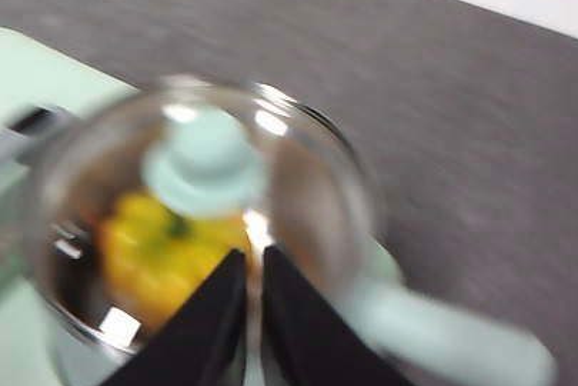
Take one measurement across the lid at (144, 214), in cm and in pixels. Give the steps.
Physical size ≈ 15.4 cm
Endpoints: (24, 246), (355, 159)
Size in pixels = √((355 - 24)² + (246 - 159)²) = 342 px
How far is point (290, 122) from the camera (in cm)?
32.7
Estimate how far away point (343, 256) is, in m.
0.280
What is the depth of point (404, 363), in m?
0.388
